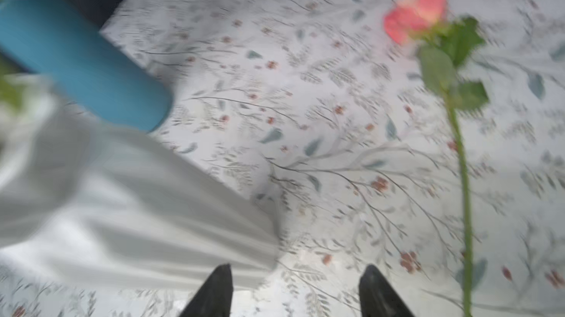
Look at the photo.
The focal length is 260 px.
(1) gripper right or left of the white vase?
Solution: Right.
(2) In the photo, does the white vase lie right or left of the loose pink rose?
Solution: Left.
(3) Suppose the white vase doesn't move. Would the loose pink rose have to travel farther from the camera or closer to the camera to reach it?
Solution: Closer.
